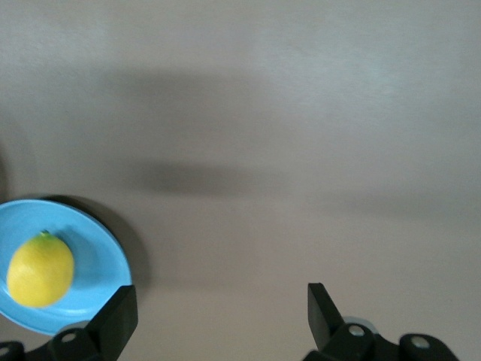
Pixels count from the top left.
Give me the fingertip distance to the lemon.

0.263 meters

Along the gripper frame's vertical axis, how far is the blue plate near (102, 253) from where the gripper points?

down: 0.053 meters

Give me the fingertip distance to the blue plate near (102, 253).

0.261 meters

